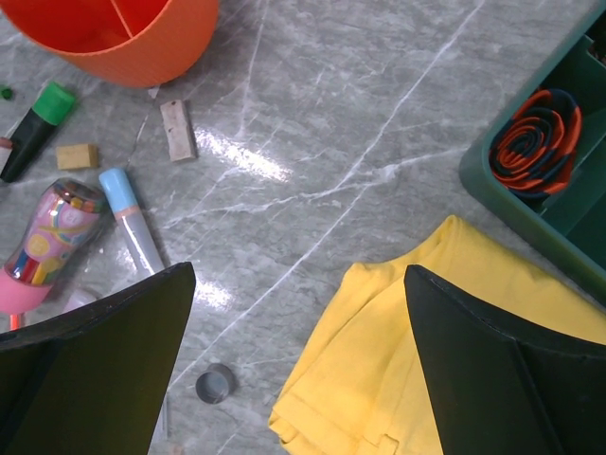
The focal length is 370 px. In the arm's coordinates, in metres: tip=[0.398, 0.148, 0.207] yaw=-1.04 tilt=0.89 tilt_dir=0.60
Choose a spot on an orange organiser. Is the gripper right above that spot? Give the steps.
Orange organiser: pixel (133, 43)
Going straight down, the gripper lands at: (324, 247)
Gap right in the picture: about -0.126 m
Gap up in the picture: about 0.146 m
Picture right, in the arm's axes = (cos(yaw), sin(yaw)) = (cos(-1.04), sin(-1.04)) = (0.506, -0.862)
Picture up, in the arm's axes = (-sin(yaw), cos(yaw)) = (0.862, 0.506)
Move = gap right * picture right + gap up * picture up = -0.126 * (0.506, -0.862) + 0.146 * (0.862, 0.506) = (0.062, 0.182) m
Goal = tip + move = (0.398, 0.148) + (0.062, 0.182) = (0.460, 0.330) m
Length of the move = sqrt(0.062^2 + 0.182^2) = 0.192 m
Lined up (within 0.02 m)? 0.192 >= 0.02, so no
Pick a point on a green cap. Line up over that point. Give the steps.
Green cap: pixel (53, 104)
Going straight down, the gripper lands at: (324, 247)
Gap right in the picture: about -0.251 m
Gap up in the picture: about 0.132 m
Picture right, in the arm's axes = (cos(yaw), sin(yaw)) = (cos(-1.04), sin(-1.04)) = (0.506, -0.862)
Picture up, in the arm's axes = (-sin(yaw), cos(yaw)) = (0.862, 0.506)
Move = gap right * picture right + gap up * picture up = -0.251 * (0.506, -0.862) + 0.132 * (0.862, 0.506) = (-0.013, 0.283) m
Goal = tip + move = (0.398, 0.148) + (-0.013, 0.283) = (0.385, 0.431) m
Length of the move = sqrt((-0.013)^2 + 0.283^2) = 0.283 m
Already lined up (within 0.02 m)? 0.283 >= 0.02, so no
